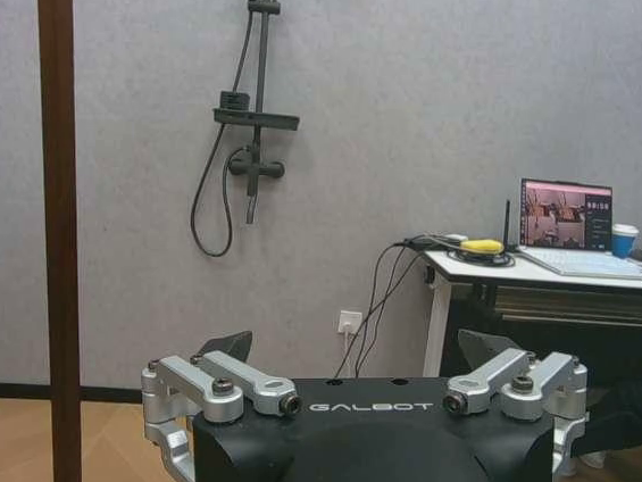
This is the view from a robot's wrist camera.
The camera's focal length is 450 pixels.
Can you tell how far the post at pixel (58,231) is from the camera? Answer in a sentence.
It's about 0.81 m away.
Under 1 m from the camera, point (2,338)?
No.
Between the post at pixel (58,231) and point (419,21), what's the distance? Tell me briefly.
Approximately 1.31 m.
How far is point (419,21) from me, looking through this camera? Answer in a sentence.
The camera is 1.52 m from point (419,21).
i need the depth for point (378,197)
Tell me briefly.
Depth: 1.63 m.
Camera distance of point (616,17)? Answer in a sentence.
That's 1.53 m.
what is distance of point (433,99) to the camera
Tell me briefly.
Maybe 1.57 m.
